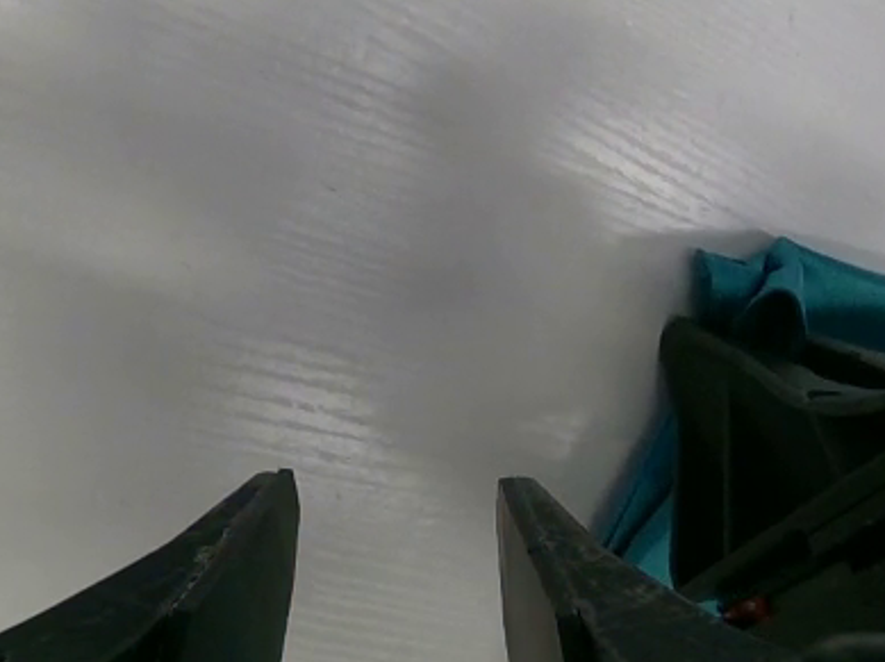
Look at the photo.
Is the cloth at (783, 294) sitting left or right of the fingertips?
Right.
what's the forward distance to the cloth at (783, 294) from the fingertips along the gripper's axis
9.4 centimetres.
